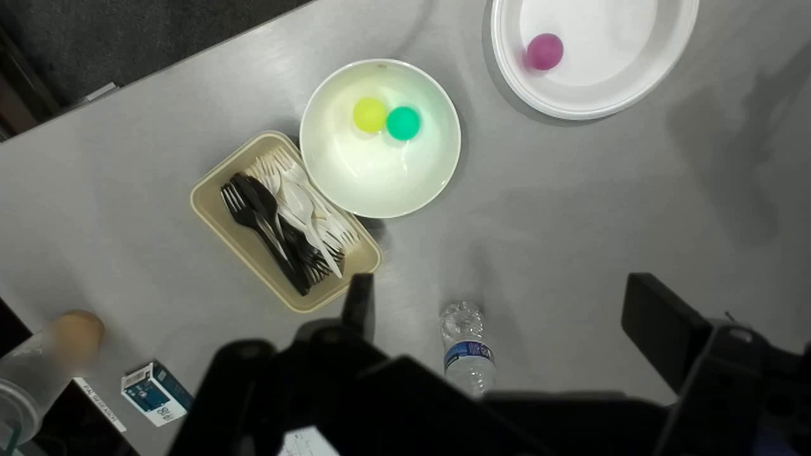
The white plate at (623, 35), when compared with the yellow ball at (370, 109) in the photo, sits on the right.
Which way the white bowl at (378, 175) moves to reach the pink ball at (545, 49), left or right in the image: right.
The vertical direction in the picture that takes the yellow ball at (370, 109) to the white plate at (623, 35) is up.
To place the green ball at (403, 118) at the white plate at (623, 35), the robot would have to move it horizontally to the right in the image.
